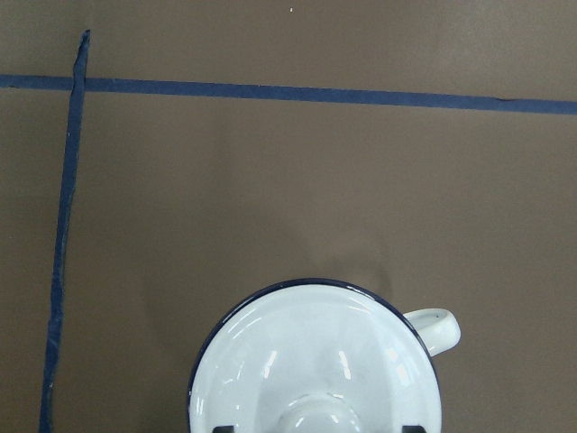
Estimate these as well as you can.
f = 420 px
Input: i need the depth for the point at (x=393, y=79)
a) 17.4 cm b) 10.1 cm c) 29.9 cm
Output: c)
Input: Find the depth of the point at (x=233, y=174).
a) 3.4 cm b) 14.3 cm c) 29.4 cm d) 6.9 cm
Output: c)
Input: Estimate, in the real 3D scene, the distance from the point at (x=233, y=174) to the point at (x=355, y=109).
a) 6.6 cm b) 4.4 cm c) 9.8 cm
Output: c)
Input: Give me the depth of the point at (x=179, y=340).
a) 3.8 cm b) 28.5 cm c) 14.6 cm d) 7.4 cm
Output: b)
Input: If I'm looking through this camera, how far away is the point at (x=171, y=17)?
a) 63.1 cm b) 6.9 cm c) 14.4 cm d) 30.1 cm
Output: d)
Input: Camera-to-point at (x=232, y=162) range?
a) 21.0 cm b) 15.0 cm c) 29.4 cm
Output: c)
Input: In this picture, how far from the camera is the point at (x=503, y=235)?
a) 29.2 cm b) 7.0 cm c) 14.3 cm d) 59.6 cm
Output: a)
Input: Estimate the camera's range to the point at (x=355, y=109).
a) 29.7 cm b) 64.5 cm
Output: a)
